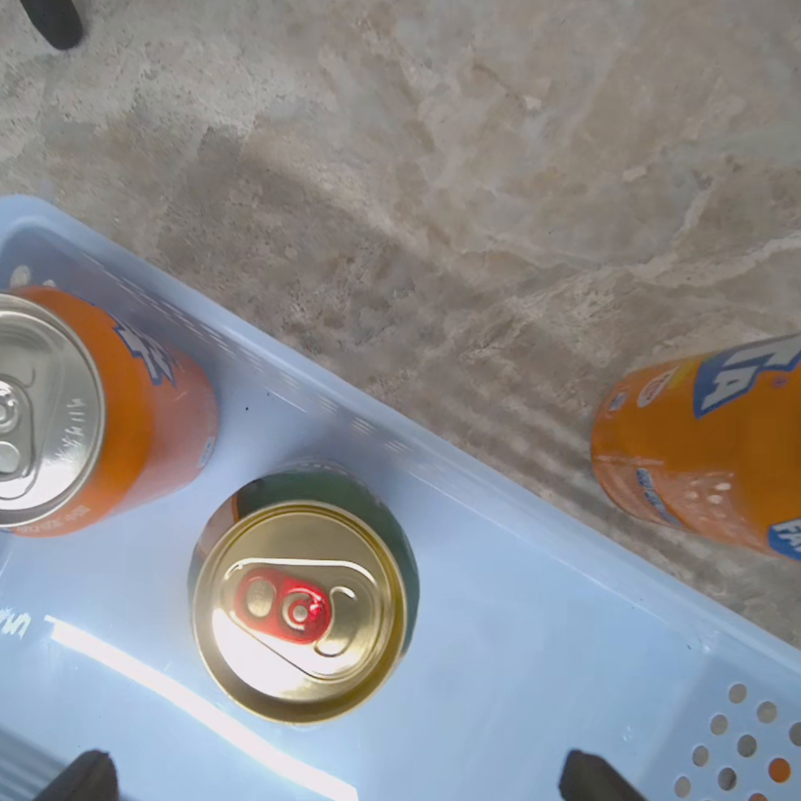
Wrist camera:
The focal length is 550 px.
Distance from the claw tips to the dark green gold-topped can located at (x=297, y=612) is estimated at 5.0 cm.
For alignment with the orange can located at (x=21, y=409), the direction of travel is left.
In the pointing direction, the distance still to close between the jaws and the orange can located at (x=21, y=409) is 6.8 cm.
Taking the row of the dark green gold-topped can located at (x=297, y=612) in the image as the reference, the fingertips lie below it.
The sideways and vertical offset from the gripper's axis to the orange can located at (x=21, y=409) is 8.2 cm to the left and 3.6 cm up.
